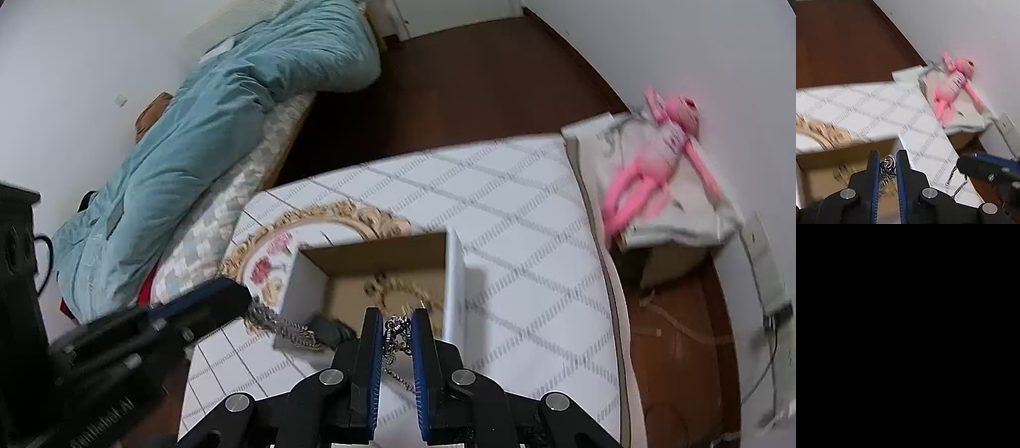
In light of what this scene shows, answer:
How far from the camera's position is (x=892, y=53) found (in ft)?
4.52

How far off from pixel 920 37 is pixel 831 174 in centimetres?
113.8

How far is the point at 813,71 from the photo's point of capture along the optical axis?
1.04 metres

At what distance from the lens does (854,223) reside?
6.3 centimetres

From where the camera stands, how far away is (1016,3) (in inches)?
23.90

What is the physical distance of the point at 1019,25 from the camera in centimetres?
63.1

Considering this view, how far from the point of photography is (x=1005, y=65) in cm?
74.5

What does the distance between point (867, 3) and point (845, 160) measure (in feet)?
6.90

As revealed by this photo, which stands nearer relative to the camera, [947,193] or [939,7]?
[947,193]

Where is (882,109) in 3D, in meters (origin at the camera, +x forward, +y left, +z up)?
(0.434, 0.057, 0.006)

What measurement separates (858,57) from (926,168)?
41.64 inches

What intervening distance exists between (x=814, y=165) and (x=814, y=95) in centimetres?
17.8

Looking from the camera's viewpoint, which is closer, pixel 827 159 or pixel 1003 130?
pixel 827 159

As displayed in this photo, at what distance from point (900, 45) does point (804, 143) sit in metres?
1.30

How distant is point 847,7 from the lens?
1.74 m

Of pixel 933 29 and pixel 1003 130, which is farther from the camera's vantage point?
pixel 933 29

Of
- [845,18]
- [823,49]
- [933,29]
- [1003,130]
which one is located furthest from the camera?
[845,18]

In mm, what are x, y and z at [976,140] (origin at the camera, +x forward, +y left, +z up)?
(963, -358, -148)

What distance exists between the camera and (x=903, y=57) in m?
1.39

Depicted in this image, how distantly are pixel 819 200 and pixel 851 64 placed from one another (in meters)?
1.04

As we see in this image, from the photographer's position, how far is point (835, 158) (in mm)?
294

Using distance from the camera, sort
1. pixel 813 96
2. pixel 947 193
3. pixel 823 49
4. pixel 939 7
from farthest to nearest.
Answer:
pixel 823 49 → pixel 939 7 → pixel 813 96 → pixel 947 193

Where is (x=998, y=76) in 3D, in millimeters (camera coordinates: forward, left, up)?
(787, -402, 152)
